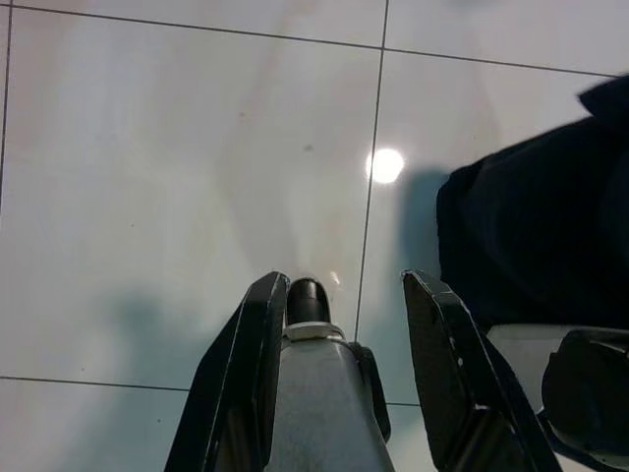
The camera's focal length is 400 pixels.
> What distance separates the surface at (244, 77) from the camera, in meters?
0.609 m.
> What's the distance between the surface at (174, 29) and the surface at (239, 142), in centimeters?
20.0 cm.
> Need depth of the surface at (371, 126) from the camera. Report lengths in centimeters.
62.5 cm.
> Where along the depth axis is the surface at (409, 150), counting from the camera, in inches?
24.8 in.
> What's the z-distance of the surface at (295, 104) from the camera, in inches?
24.2 in.
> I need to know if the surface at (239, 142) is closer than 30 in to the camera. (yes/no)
Yes.
